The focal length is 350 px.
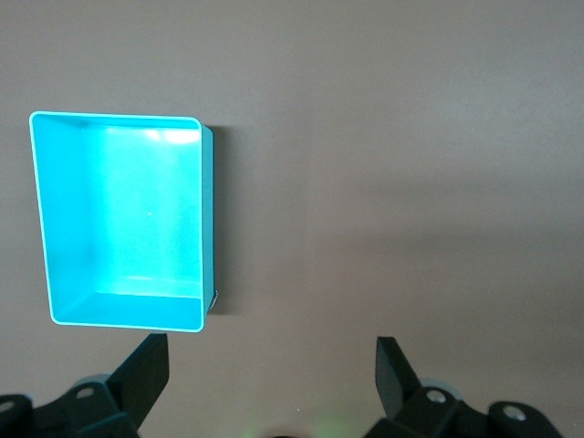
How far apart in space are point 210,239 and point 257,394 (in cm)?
32.3

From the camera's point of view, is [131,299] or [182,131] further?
[131,299]

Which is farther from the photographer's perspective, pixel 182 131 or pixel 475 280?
pixel 475 280

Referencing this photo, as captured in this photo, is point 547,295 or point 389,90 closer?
point 389,90

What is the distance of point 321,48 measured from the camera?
55.2 cm

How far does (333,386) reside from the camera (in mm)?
674

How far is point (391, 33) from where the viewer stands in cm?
54.5

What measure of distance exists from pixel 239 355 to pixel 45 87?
0.567m

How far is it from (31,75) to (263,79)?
376 millimetres

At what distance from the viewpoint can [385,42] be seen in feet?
1.799

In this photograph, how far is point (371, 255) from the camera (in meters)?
0.620

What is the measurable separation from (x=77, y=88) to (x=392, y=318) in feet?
2.182

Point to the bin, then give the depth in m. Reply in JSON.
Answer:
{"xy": [137, 219], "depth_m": 0.612}

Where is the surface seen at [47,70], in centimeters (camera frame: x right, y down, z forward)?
(-39.8, -24.6, 56.5)

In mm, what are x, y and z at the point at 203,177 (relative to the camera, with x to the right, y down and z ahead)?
(-135, -67, 518)

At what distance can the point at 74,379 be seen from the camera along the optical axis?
0.680 metres

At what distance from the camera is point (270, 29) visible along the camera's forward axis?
54.7cm

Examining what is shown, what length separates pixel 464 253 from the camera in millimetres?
616
